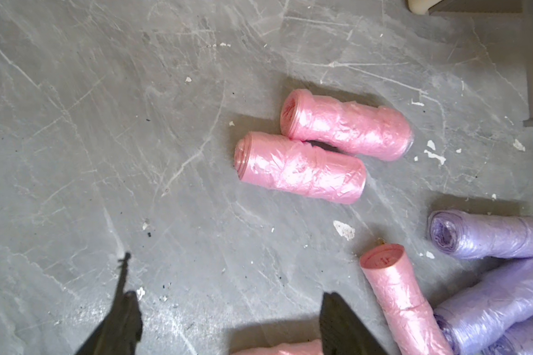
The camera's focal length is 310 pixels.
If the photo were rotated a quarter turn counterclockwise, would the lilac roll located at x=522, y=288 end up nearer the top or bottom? Top
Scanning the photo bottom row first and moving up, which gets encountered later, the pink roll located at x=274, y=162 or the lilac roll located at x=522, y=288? The pink roll
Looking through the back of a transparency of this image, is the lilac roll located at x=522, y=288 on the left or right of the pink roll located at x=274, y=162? Left
